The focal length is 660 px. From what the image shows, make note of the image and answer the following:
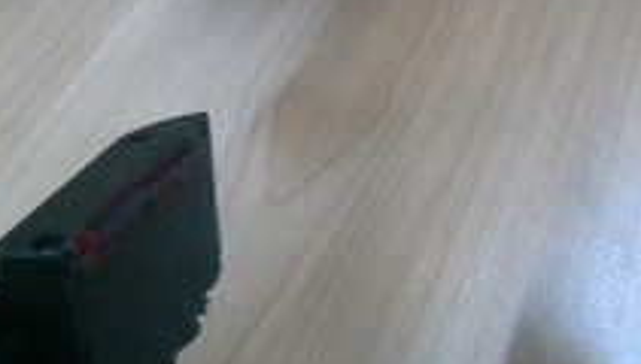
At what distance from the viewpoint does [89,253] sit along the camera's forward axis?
0.07 m

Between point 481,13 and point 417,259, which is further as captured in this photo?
point 481,13

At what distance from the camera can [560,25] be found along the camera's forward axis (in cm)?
15.9

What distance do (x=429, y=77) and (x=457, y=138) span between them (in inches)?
0.68

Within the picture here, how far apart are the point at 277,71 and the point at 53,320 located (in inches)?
3.75

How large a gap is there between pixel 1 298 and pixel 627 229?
0.12 m

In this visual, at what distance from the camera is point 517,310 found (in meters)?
0.13

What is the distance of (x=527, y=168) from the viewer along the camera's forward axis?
14.1 centimetres

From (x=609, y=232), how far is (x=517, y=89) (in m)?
0.04

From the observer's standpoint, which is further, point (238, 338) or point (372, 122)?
point (372, 122)

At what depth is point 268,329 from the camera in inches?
5.02

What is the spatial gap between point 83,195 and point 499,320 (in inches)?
3.22

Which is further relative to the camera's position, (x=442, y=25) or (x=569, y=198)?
(x=442, y=25)

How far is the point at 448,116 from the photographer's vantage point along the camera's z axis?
14.7cm

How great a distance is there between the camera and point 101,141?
0.483 feet

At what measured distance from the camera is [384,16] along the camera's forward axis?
161mm

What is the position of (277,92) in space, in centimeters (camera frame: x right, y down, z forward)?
(-0.9, -2.1, 15.2)

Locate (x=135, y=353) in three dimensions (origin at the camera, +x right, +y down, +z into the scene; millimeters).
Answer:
(-20, 19, 79)

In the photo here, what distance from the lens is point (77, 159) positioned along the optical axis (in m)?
0.14

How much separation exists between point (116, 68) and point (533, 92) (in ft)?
0.32

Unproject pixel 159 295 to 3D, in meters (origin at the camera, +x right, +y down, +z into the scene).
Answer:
(-0.019, 0.013, 0.083)
